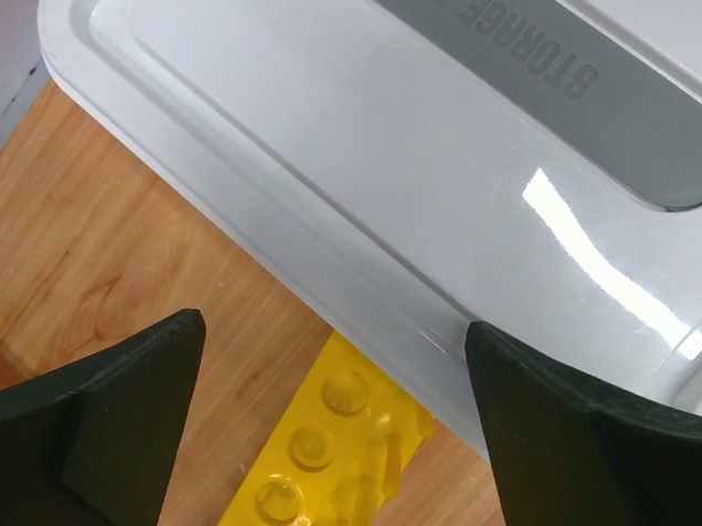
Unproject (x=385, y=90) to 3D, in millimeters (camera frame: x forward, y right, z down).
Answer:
(150, 11, -55)

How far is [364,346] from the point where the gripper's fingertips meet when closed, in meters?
0.013

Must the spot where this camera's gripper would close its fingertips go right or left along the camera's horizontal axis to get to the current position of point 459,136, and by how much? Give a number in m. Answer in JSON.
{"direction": "right", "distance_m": 0.039}

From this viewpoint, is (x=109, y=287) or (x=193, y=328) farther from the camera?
(x=109, y=287)

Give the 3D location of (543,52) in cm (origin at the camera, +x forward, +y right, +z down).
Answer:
(14.4, 5.8, -6.4)

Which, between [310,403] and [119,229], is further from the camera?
[119,229]

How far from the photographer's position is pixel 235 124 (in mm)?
158

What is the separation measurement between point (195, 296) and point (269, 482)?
0.147 m

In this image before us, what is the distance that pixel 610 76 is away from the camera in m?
0.142

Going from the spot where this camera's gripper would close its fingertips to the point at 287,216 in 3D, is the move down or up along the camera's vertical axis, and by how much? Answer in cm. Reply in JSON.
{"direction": "up", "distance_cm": 3.5}

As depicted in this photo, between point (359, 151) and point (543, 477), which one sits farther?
point (359, 151)

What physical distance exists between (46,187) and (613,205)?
0.364m

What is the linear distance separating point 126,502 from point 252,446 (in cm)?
23.1

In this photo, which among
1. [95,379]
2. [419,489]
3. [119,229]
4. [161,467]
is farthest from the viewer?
[119,229]

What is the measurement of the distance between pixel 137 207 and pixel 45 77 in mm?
137

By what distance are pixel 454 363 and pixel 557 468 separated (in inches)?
2.40

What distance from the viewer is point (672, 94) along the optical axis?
14.0cm

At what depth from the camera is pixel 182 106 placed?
0.529 ft

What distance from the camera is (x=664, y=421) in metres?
0.076

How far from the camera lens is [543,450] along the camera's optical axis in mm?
95

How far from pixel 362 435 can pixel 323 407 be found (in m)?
0.022

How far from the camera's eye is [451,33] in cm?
14.8

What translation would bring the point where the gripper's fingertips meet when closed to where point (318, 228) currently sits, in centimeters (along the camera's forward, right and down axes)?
(0.3, -0.5, -3.1)

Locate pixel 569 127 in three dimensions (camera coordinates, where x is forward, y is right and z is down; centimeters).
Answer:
(14.3, 6.5, -4.0)

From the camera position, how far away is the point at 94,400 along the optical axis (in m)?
0.083

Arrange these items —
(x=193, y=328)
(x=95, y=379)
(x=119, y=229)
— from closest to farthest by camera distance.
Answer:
(x=95, y=379) < (x=193, y=328) < (x=119, y=229)

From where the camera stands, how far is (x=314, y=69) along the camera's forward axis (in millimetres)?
154
